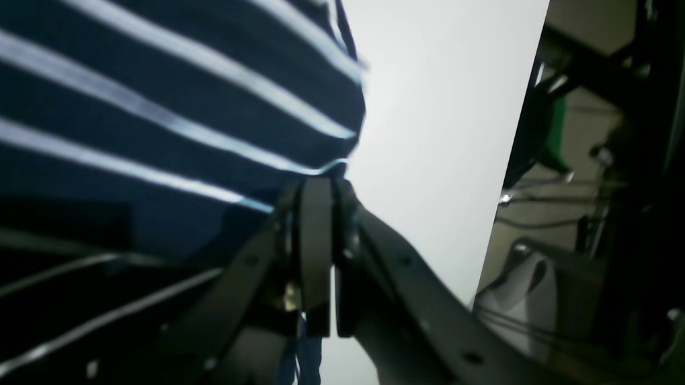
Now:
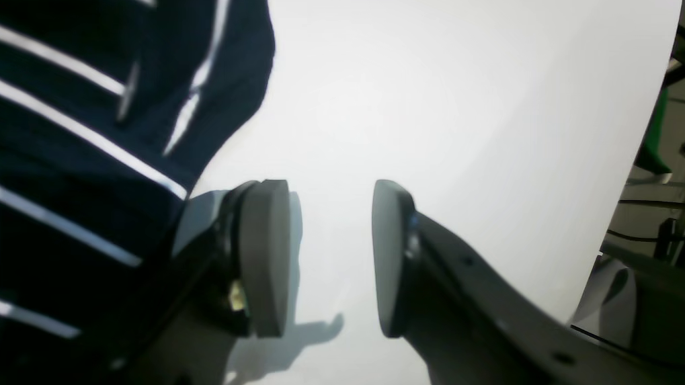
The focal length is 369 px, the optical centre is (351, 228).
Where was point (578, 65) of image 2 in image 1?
[449, 71]
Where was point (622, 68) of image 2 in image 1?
[491, 74]
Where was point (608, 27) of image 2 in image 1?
[474, 39]
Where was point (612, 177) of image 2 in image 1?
[495, 171]
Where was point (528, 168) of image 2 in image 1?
[413, 164]
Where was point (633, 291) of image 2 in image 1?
[553, 281]
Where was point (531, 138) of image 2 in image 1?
[412, 137]
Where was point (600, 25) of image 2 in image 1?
[466, 36]
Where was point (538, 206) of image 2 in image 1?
[427, 199]
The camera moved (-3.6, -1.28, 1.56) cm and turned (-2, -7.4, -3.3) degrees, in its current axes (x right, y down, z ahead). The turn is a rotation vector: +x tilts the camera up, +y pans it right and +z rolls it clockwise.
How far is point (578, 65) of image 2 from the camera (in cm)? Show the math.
Same point in image 1: (449, 71)
Lens distortion: small
Without the rotation = (449, 71) rotated by (2, 7.4, 3.3) degrees = (514, 56)
Disparity in x = 514 - 578 = -64 px
Pixels from centre = 514 - 351 = 163 px
Depth = (focal length · move right - pixels from centre · move ahead) / disparity = (369 · (-3.6) - 163 · 1.56) / (-64) = (-1328.4 - 254.28) / (-64) = -1582.68 / (-64) = 24.7 cm
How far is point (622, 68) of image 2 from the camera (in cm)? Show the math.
Same point in image 1: (491, 74)
Lens distortion: small
Without the rotation = (491, 74) rotated by (2, 7.4, 3.3) degrees = (561, 59)
Disparity in x = 561 - 622 = -61 px
Pixels from centre = 561 - 351 = 210 px
Depth = (focal length · move right - pixels from centre · move ahead) / disparity = (369 · (-3.6) - 210 · 1.56) / (-61) = (-1328.4 - 327.6) / (-61) = -1656 / (-61) = 27.1 cm
